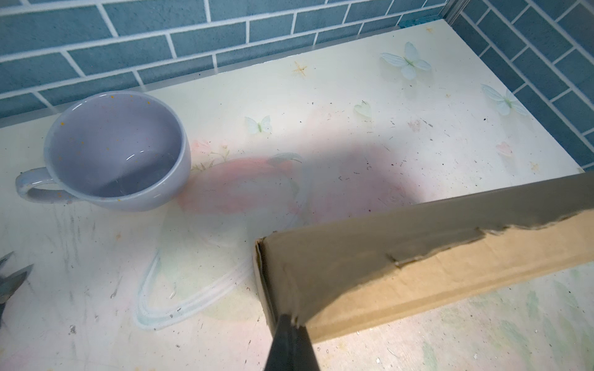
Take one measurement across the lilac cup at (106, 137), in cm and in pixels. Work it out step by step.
True size ≈ 11.9 cm
Opposite edges: (100, 206), (111, 91)
Size in the image = √((111 − 100)² + (206 − 91)²) = 116 px
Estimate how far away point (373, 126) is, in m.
0.375
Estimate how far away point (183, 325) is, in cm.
23.0
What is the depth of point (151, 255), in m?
0.247
